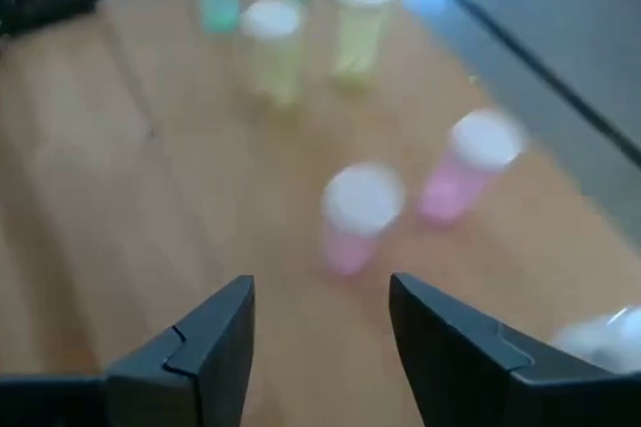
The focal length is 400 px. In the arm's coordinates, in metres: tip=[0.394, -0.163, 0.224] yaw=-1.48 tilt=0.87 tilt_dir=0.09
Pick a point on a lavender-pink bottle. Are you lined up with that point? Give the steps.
Lavender-pink bottle: at (486, 138)
Spot straight below the gripper: (313, 351)
Gap right in the picture ≈ 0.069 m
Gap up in the picture ≈ 0.071 m
Picture right, in the arm's axes = (cos(yaw), sin(yaw)) = (cos(-1.48), sin(-1.48)) = (0.091, -0.996)
Picture up, in the arm's axes = (-sin(yaw), cos(yaw)) = (0.996, 0.091)
Move = gap right × picture right + gap up × picture up = 0.069 × (0.091, -0.996) + 0.071 × (0.996, 0.091) = (0.077, -0.062) m
New position = tip + move = (0.394, -0.163) + (0.077, -0.062) = (0.471, -0.225) m
Distance to move = √(0.077² + (-0.062)²) = 0.099 m
Lined up (within 0.02 m)? 0.099 ≥ 0.02, so no
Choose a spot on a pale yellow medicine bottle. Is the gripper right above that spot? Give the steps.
Pale yellow medicine bottle: at (273, 15)
Spot straight below the gripper: (313, 351)
Gap right in the picture ≈ -0.019 m
Gap up in the picture ≈ 0.143 m
Picture right, in the arm's axes = (cos(yaw), sin(yaw)) = (cos(-1.48), sin(-1.48)) = (0.091, -0.996)
Picture up, in the arm's axes = (-sin(yaw), cos(yaw)) = (0.996, 0.091)
Move = gap right × picture right + gap up × picture up = -0.019 × (0.091, -0.996) + 0.143 × (0.996, 0.091) = (0.141, 0.032) m
New position = tip + move = (0.394, -0.163) + (0.141, 0.032) = (0.535, -0.131) m
Distance to move = √(0.141² + 0.032²) = 0.145 m
Lined up (within 0.02 m)? 0.145 ≥ 0.02, so no
